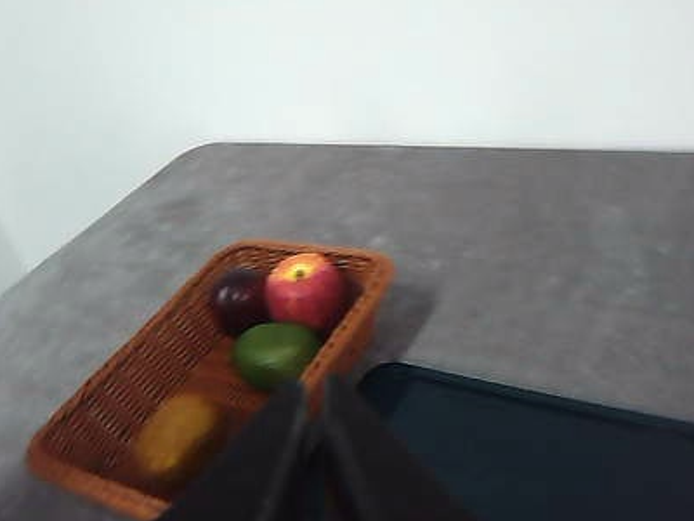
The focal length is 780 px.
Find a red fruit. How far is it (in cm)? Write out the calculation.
Position in the image: (306, 292)
Edges: (266, 280), (346, 298)
Apparent span = sqrt((346 - 266)**2 + (298 - 280)**2) = 82 px
Physical span ~ 6.9 cm
Distance from the camera = focal length * physical span / apparent span = 780 * 6.9 / 82 = 65.6 cm
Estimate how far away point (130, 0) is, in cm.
105.4
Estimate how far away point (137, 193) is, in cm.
106.9
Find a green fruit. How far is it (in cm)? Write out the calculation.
Position in the image: (276, 353)
Edges: (250, 384), (293, 323)
Apparent span = sqrt((293 - 250)**2 + (384 - 323)**2) = 75 px
Physical span ~ 5.9 cm
Distance from the camera = focal length * physical span / apparent span = 780 * 5.9 / 75 = 61.4 cm
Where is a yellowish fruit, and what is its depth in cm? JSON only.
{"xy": [177, 435], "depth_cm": 56.1}
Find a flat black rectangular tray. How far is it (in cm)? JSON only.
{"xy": [557, 480], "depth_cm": 50.5}
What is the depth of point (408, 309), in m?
0.695
